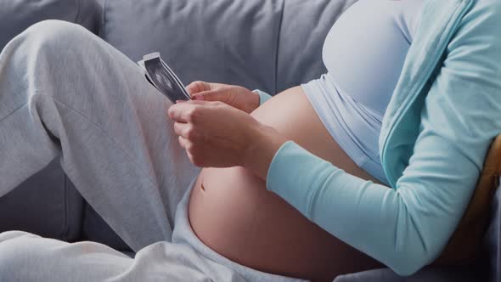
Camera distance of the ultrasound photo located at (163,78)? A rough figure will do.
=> Around 1.34 metres
